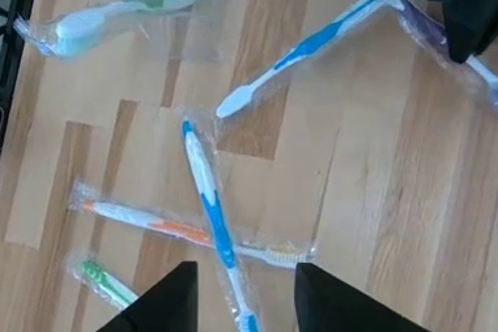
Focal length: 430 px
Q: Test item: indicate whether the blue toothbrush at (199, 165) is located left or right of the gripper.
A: left
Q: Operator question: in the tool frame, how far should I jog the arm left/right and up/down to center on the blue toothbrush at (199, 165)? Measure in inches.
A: 0.6 in to the left and 1.2 in down
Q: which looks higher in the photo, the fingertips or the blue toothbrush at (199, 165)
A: the blue toothbrush at (199, 165)
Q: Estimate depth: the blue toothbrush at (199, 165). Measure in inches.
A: about 12.9 in
